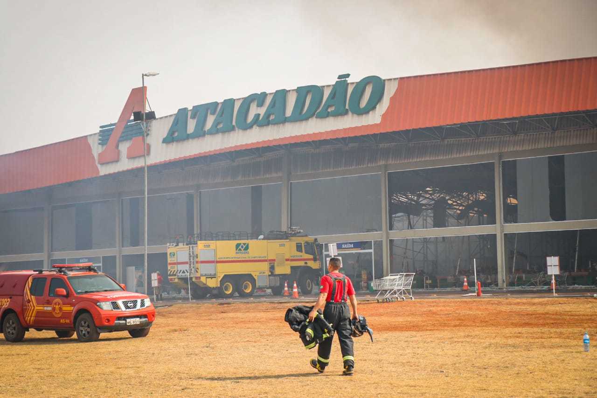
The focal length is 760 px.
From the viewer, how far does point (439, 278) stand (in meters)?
45.5

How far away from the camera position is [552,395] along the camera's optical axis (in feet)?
32.4

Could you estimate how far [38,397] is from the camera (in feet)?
36.8

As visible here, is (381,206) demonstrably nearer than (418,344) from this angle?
No

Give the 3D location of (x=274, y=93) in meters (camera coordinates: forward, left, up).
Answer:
(47.44, 1.46, 6.57)

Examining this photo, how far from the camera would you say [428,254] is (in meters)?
46.4

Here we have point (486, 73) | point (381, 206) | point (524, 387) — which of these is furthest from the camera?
point (381, 206)

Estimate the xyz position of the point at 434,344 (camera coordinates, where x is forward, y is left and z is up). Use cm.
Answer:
(1719, -306, -326)

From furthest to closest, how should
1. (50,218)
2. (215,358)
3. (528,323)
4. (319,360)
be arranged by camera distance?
(50,218), (528,323), (215,358), (319,360)

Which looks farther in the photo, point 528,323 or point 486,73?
point 486,73

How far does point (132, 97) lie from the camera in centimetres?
5559

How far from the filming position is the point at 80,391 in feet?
38.5

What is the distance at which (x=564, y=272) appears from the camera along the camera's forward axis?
41156 millimetres

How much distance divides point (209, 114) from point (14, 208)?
26250 millimetres

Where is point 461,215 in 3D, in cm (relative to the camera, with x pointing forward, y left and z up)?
(4509, -959, -96)

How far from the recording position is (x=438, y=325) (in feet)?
73.2

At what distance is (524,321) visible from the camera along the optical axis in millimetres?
22203

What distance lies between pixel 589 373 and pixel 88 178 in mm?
51329

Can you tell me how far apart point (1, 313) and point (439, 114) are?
27223 millimetres

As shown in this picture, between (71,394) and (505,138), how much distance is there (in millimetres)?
36116

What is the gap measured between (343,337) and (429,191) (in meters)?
34.9

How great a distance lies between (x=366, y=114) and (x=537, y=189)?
1046 cm

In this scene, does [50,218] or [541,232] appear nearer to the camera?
[541,232]
